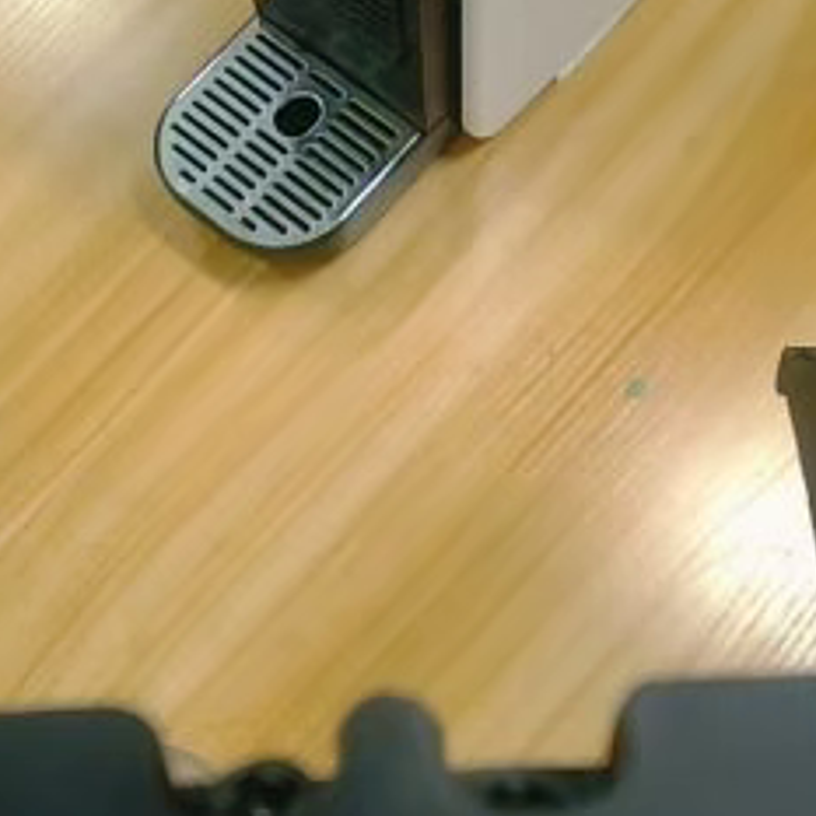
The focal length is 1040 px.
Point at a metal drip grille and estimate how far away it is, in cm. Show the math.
Pixel: (278, 152)
Opposite edges: (222, 227), (335, 71)
Size in the image = sqrt((335 - 222)^2 + (227 - 71)^2) = 193 px
Physical size: about 7.3 cm
Depth = focal length * physical size / size in the image = 1040 * 7.3 / 193 = 39.3 cm
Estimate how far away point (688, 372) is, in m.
0.37
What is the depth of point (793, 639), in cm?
34.5
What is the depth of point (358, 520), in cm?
36.6
